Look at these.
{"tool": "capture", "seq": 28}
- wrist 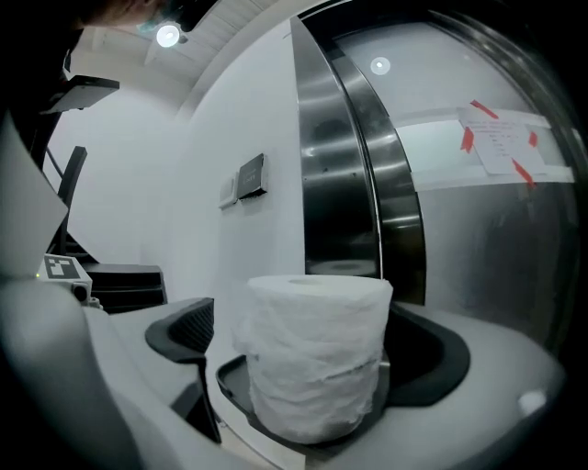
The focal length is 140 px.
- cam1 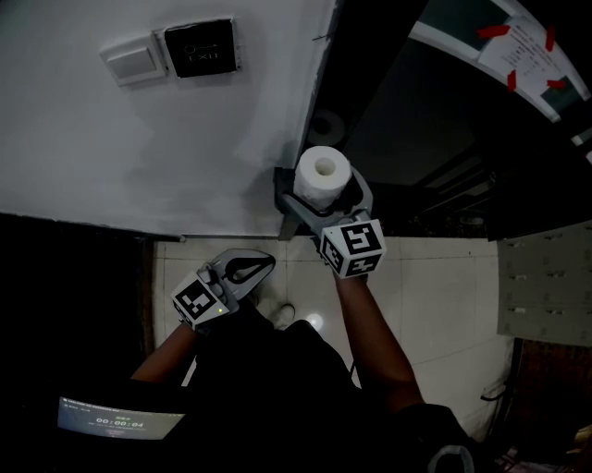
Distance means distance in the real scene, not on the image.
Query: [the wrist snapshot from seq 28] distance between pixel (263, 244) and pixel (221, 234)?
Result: 166 millimetres
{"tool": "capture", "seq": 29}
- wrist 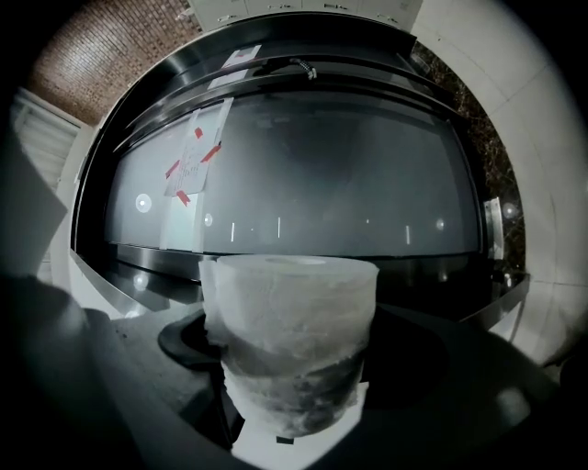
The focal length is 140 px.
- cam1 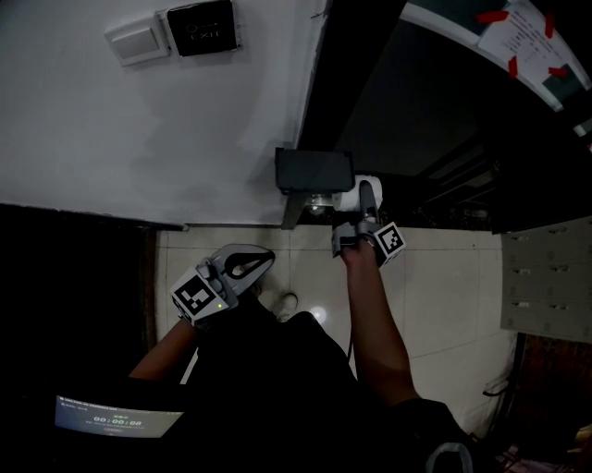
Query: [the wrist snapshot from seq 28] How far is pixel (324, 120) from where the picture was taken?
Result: 154 millimetres
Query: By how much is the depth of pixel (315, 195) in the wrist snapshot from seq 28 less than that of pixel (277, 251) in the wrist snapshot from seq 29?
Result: 239 millimetres
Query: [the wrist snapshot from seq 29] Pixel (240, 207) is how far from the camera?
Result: 416 millimetres
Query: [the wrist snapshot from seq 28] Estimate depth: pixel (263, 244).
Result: 265 millimetres
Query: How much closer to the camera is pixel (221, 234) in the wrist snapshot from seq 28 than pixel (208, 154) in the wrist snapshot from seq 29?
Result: 94 millimetres
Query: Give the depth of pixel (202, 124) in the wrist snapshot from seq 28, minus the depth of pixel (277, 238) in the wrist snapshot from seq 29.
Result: 271 millimetres
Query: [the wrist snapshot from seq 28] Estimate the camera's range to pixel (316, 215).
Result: 150 millimetres
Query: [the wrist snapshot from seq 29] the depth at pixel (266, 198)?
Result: 411 millimetres
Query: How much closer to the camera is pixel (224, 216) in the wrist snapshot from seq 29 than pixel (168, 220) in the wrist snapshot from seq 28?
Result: 348 millimetres
